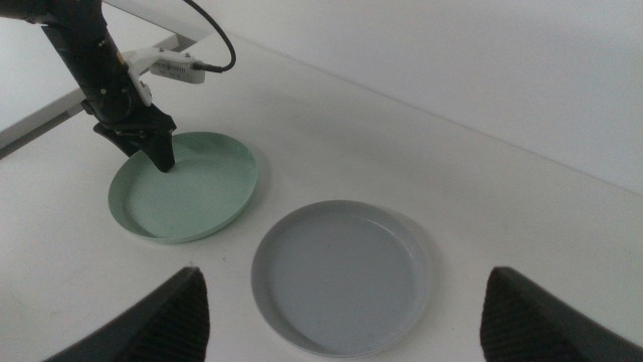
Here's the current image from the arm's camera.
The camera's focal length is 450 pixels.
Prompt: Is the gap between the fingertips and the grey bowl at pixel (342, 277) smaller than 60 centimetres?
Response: yep

